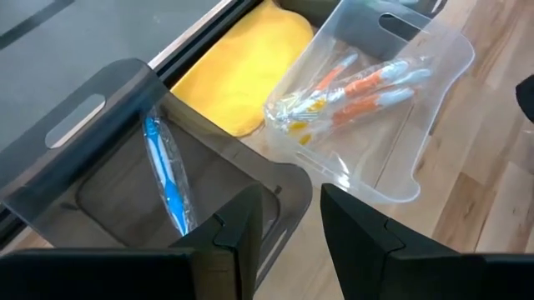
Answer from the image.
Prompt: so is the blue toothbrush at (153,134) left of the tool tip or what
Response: yep

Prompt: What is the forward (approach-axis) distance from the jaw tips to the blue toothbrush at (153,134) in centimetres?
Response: That'd be 16.2 centimetres.

